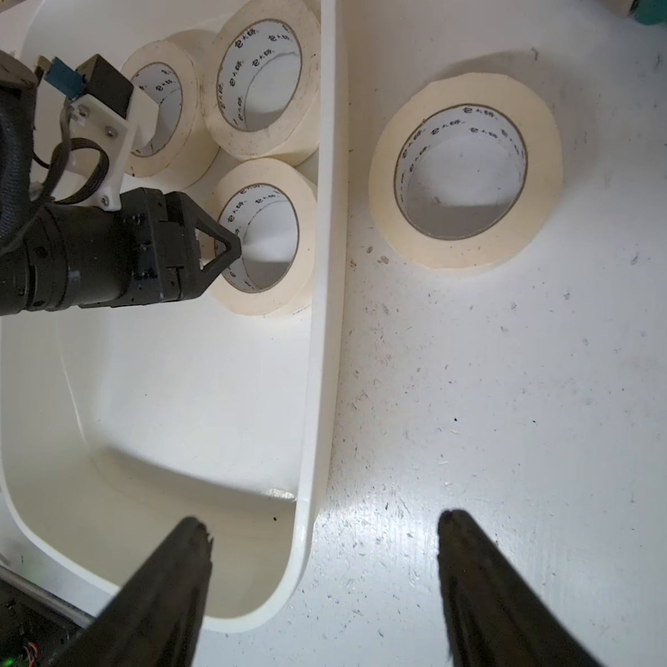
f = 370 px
Where along the depth axis is the masking-tape roll at pixel (x=473, y=112), counting from the camera? Give it in cm. Return JSON.

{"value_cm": 24.1}

how far to strafe and how far to raise or lower to aim at the masking-tape roll at pixel (x=473, y=112)
Give it in cm. Return JSON. Positive means right and up.

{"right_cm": 9.6, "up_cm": 9.6}

